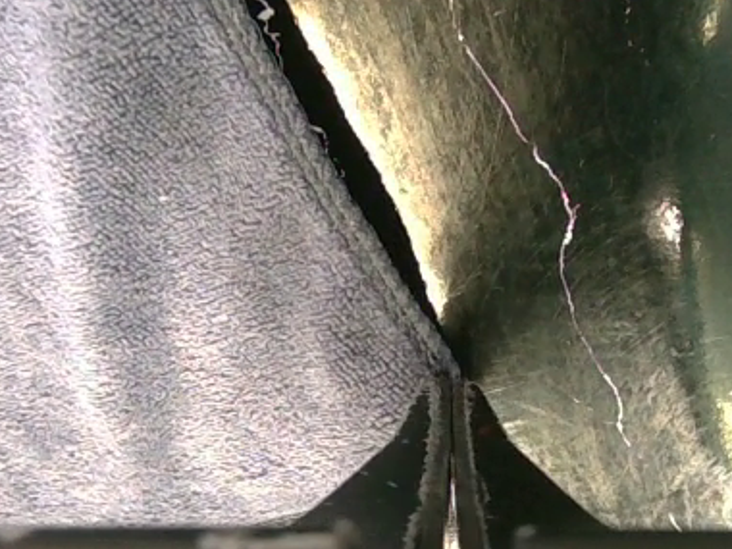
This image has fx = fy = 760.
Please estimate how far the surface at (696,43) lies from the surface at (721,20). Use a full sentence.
Going straight from the surface at (696,43) to the surface at (721,20) covers 0.5 cm.
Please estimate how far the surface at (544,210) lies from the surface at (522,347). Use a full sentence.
Going straight from the surface at (544,210) to the surface at (522,347) covers 3.0 cm.
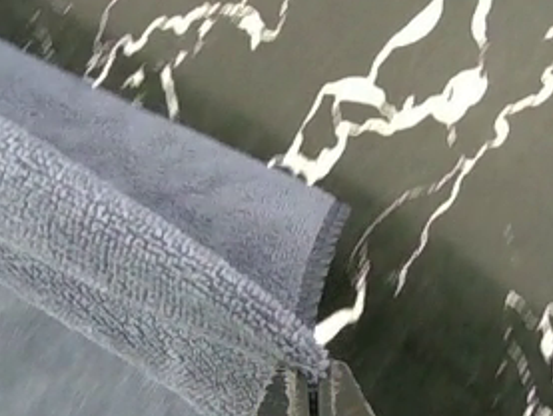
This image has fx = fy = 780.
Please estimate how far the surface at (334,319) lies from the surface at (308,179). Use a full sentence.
Going straight from the surface at (334,319) to the surface at (308,179) covers 4.7 cm.
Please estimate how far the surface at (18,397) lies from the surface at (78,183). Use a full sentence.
Going straight from the surface at (18,397) to the surface at (78,183) covers 11.1 cm.
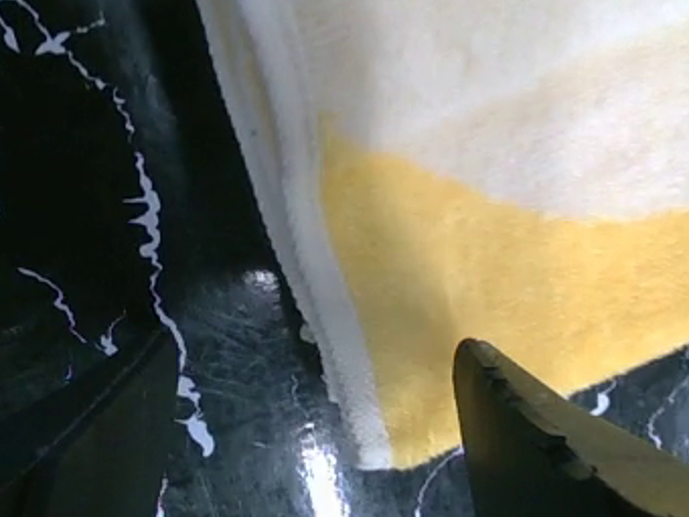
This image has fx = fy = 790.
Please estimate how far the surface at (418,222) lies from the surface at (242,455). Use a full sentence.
Going straight from the surface at (418,222) to the surface at (242,455) covers 7.1 cm.
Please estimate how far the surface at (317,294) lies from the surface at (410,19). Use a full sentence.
Going straight from the surface at (317,294) to the surface at (410,19) covers 4.7 cm.
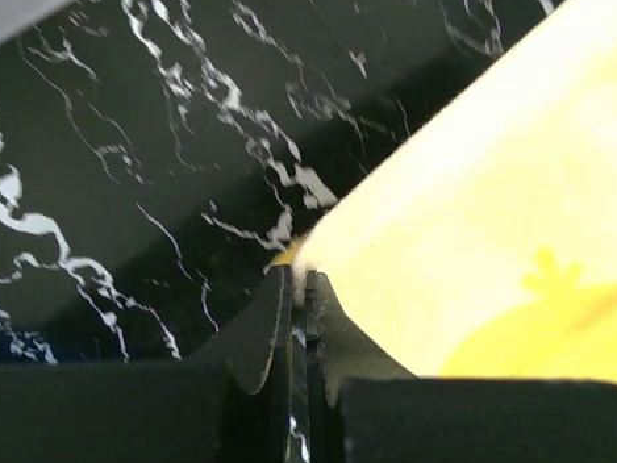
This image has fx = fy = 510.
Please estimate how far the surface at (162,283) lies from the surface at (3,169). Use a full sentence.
Going straight from the surface at (162,283) to the surface at (3,169) covers 11.5 cm.
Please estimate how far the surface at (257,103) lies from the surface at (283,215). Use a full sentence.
Going straight from the surface at (257,103) to the surface at (283,215) covers 7.0 cm.
